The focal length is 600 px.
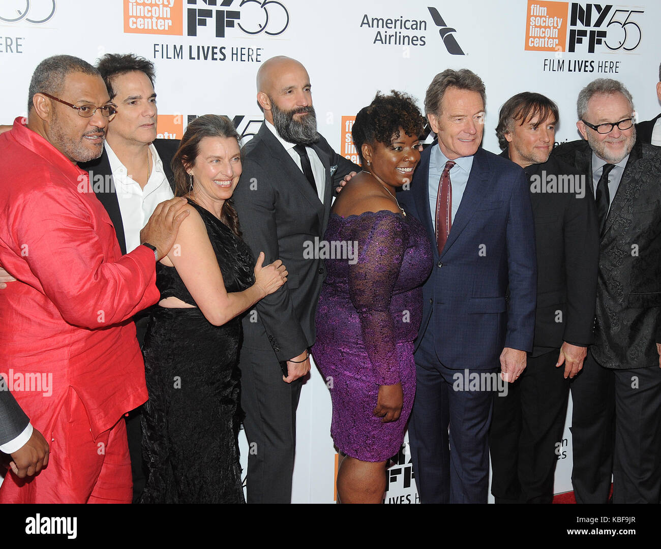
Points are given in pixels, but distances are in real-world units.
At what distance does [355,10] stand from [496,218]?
142cm

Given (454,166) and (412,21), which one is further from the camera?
(412,21)

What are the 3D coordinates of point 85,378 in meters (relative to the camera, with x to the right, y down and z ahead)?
(-0.84, 0.36, 2.07)

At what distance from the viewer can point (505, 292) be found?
2705 millimetres

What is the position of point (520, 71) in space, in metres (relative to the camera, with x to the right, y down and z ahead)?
(1.11, -1.19, 3.53)

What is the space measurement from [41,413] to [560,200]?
91.2 inches

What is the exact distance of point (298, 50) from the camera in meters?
3.11

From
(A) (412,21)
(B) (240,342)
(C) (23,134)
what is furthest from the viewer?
(A) (412,21)

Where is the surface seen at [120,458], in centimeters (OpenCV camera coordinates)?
(-79, 69, 227)

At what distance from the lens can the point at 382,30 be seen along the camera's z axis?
3.24m

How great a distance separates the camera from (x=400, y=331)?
246 cm

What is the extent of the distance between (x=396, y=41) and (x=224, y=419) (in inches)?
85.6

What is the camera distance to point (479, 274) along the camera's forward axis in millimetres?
2604

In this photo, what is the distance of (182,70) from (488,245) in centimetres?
171

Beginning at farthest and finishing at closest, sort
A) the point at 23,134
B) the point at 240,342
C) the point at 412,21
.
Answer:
the point at 412,21, the point at 240,342, the point at 23,134

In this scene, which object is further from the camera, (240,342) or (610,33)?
(610,33)

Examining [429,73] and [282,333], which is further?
[429,73]

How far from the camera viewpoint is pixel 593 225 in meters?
2.80

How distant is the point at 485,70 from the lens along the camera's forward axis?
3.46 metres

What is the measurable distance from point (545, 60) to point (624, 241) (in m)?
1.31

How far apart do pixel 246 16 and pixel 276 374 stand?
177cm

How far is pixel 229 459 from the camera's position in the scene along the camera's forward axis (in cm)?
237

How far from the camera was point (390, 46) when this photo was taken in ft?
10.7
